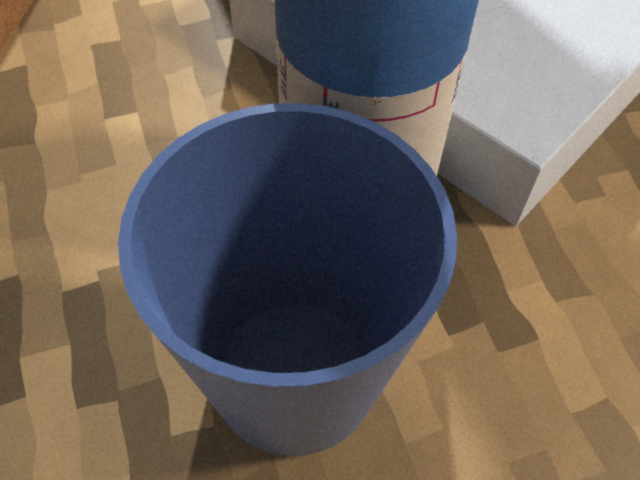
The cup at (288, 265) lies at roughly 25 centimetres from the camera.
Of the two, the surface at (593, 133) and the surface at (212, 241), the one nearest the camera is the surface at (212, 241).
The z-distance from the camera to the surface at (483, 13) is 30 centimetres.
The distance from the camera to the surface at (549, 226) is 29 centimetres.
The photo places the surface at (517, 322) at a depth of 27 centimetres.
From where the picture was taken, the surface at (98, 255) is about 28 centimetres away.
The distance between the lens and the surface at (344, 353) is 26 centimetres.
